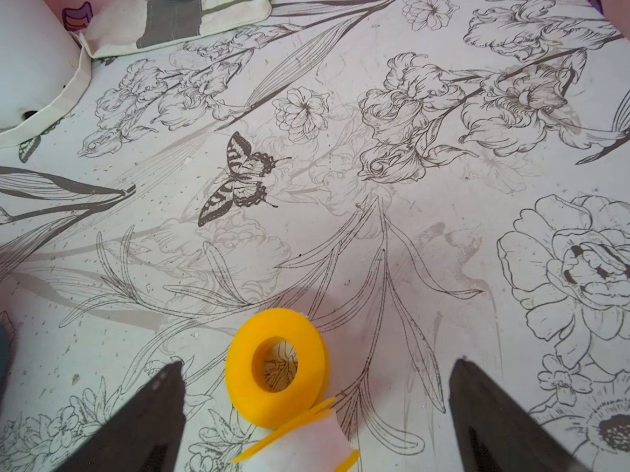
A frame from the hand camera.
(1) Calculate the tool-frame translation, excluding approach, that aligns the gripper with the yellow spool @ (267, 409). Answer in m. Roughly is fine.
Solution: 0.03 left, 0.08 down
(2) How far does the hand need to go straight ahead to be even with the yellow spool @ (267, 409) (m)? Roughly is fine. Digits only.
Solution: 0.04
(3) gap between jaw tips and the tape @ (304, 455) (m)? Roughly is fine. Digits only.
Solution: 0.07
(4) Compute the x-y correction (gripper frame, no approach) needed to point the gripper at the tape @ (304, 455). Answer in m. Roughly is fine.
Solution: 0.01 left, 0.06 down
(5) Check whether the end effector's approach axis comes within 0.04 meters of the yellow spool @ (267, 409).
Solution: no
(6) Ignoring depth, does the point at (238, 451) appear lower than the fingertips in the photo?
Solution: yes
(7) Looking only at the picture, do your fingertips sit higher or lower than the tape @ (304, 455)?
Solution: higher
